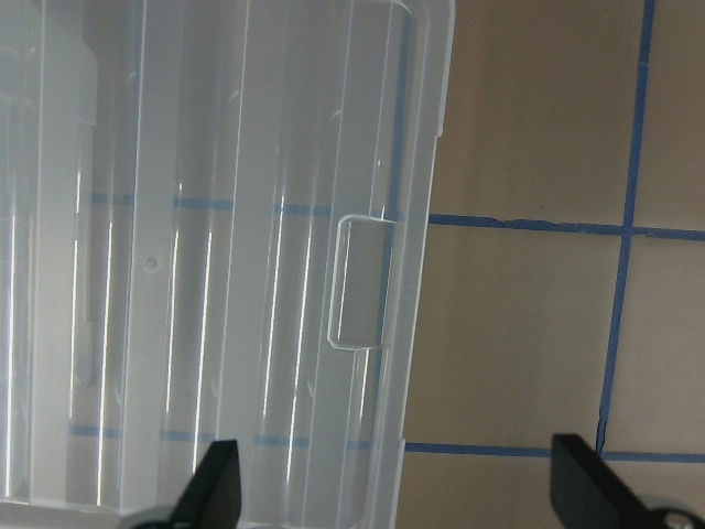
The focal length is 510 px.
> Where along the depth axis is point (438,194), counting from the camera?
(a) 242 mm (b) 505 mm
(b)
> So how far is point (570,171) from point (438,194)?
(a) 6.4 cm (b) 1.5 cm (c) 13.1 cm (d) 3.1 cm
(c)
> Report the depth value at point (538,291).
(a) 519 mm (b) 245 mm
(a)
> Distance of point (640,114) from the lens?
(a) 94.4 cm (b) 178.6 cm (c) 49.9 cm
(c)
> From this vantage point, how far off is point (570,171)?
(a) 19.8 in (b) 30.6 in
(a)
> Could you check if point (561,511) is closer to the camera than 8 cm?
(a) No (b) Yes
(a)
